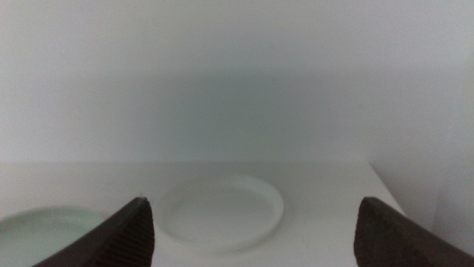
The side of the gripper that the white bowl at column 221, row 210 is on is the left.
